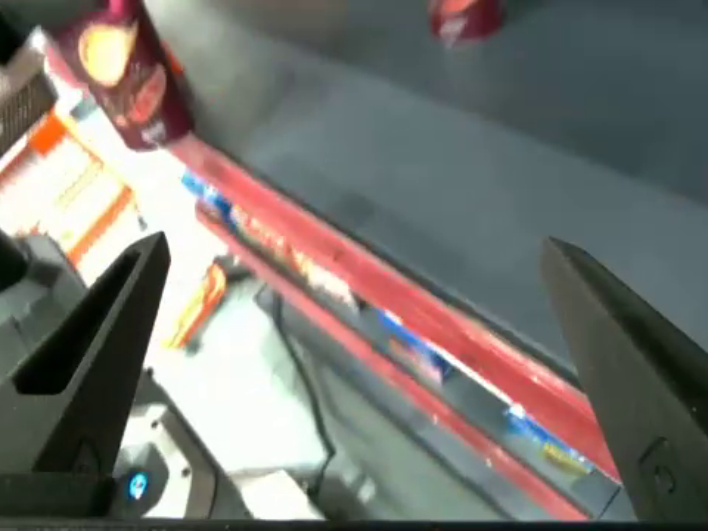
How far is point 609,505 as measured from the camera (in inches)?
22.99

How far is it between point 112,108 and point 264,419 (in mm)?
1207

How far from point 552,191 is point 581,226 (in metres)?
0.033

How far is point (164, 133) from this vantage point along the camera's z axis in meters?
0.384

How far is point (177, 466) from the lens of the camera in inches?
16.33

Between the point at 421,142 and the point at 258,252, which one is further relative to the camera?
the point at 258,252

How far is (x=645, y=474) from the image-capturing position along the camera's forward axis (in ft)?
0.288

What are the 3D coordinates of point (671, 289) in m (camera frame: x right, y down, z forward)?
(0.189, 0.015, 0.299)

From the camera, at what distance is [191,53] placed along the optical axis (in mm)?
525

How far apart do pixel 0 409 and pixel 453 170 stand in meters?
0.344

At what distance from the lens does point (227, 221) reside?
93.9 centimetres

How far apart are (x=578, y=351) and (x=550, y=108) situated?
31.9 centimetres

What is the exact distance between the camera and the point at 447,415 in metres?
0.699

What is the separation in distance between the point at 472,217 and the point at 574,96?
0.424 feet

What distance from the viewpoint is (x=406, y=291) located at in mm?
344

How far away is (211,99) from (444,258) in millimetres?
298

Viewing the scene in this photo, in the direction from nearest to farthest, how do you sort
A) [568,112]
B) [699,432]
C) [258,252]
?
[699,432], [568,112], [258,252]

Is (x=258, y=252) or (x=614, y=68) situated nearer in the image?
(x=614, y=68)

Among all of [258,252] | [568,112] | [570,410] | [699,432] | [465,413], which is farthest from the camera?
[258,252]

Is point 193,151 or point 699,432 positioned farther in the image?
point 193,151

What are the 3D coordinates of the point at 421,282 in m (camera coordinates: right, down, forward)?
(0.046, 0.012, 0.340)

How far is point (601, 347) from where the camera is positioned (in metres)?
0.102

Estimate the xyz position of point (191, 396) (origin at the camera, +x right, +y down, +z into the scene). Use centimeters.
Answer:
(-54.1, 43.1, 155.7)
